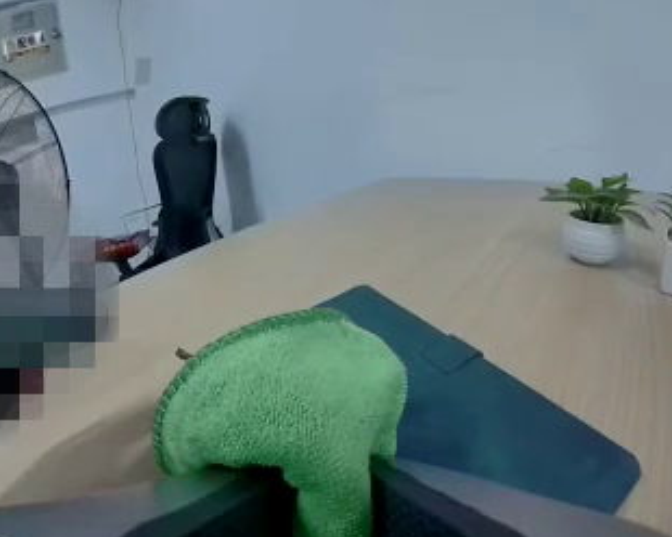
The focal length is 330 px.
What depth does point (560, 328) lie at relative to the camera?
20.3 centimetres

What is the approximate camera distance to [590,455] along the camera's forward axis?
0.100m

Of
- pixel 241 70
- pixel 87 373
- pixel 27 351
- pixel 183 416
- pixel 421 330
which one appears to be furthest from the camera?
pixel 241 70

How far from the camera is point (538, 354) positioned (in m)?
0.185

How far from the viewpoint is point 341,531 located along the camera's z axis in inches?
2.98

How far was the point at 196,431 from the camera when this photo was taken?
0.084 m

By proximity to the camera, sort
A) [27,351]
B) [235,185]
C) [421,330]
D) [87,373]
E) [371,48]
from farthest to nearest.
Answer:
[235,185], [371,48], [87,373], [421,330], [27,351]

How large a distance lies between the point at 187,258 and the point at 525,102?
0.772m

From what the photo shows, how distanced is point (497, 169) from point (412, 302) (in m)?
0.654

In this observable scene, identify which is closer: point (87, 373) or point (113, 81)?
point (87, 373)

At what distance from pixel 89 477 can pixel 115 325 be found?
211 mm

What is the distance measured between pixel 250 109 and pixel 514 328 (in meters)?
1.419

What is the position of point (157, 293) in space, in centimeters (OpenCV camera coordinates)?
(-22.7, 2.9, 38.6)

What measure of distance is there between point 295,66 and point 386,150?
0.475 meters

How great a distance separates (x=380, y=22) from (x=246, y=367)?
102.6cm

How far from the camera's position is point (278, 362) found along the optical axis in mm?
91

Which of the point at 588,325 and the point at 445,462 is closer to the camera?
the point at 445,462

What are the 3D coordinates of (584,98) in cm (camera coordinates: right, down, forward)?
(52.0, -36.7, 56.6)

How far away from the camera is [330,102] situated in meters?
1.040

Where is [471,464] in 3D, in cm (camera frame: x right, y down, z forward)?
(5.5, 7.7, 11.3)

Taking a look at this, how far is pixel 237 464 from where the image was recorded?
0.261ft

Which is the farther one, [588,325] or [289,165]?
[289,165]

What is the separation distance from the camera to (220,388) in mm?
86
